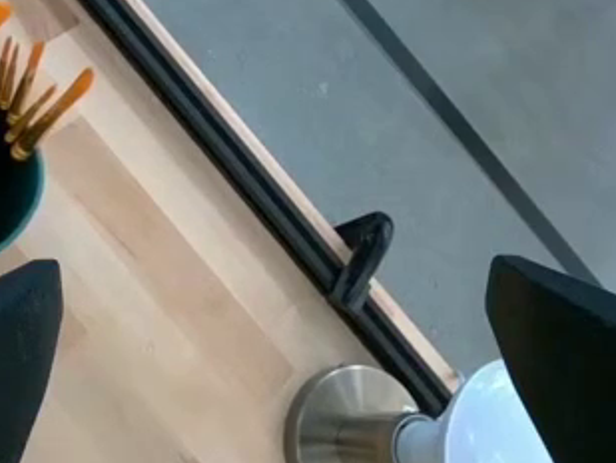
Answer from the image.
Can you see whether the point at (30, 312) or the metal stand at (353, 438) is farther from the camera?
The metal stand at (353, 438)
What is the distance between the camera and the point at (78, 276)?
392 millimetres
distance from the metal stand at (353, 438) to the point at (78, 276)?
200 millimetres
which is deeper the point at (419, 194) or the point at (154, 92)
The point at (419, 194)
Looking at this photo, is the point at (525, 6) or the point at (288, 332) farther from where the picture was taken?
The point at (525, 6)
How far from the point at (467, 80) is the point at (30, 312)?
1938 millimetres
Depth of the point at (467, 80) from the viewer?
1910 millimetres
